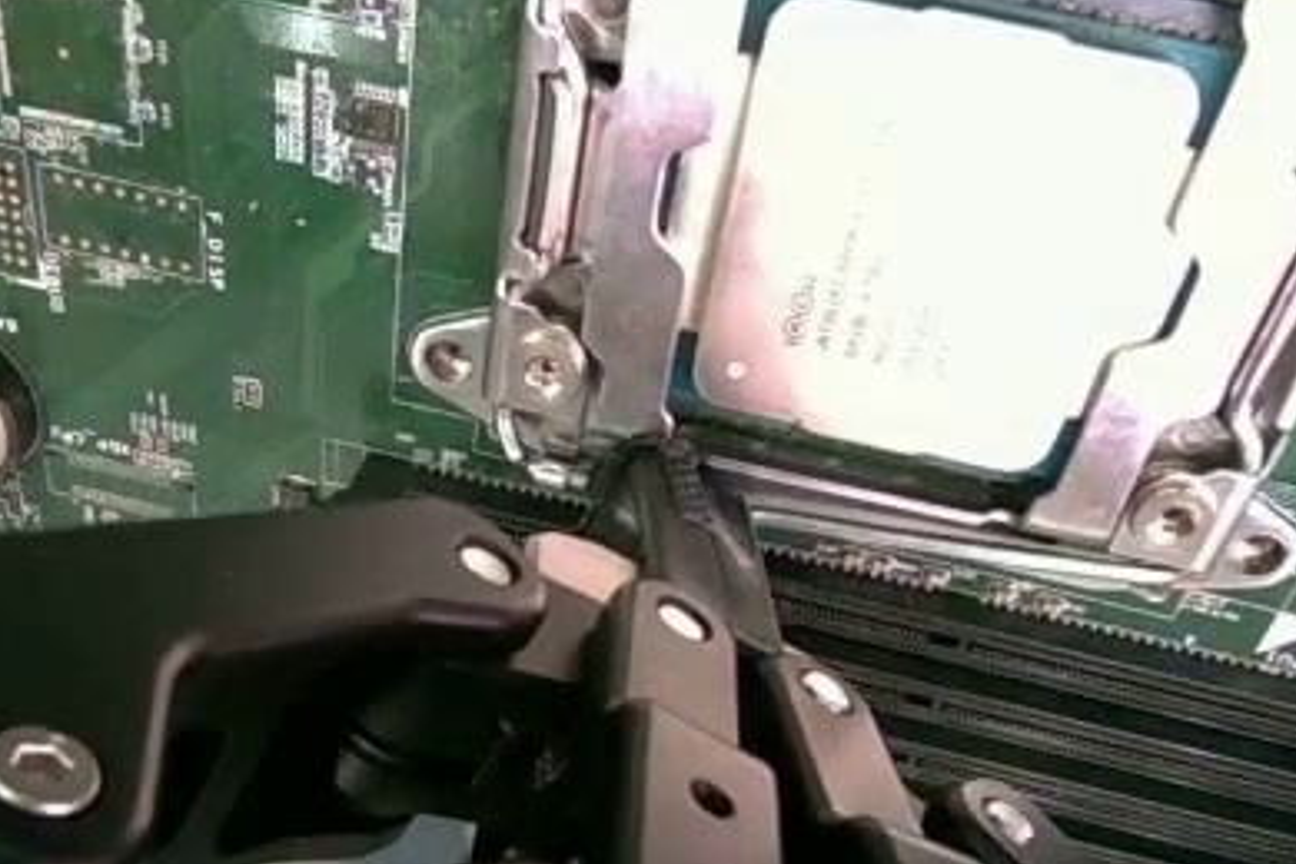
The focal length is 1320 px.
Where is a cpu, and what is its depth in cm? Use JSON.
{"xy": [962, 220], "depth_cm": 12.5}
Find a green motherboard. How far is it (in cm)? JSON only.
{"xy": [181, 127], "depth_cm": 14.5}
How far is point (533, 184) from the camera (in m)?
0.134
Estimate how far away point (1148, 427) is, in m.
0.135
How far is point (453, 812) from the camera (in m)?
0.115
